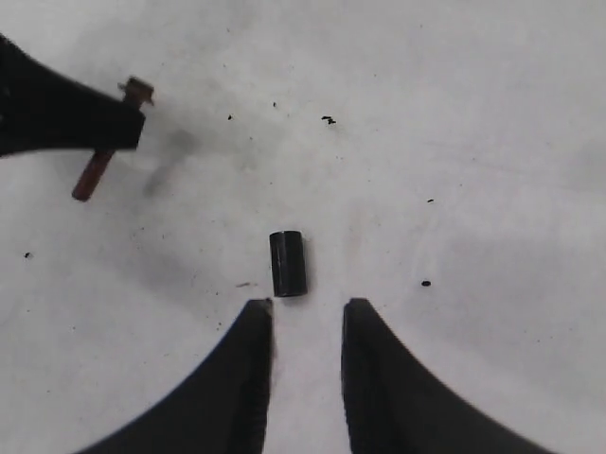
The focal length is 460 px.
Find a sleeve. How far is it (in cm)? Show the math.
Pixel: (287, 265)
Endpoints: (285, 230), (291, 296)
Size in the image = √((291 - 285)² + (296 - 230)²) = 66 px
Physical size ≈ 3.5 cm
Depth = focal length × physical size / size in the image = 460 × 3.5 / 66 = 24.4 cm
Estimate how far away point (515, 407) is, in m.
0.22
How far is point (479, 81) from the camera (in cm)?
26.6
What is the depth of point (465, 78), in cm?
26.8
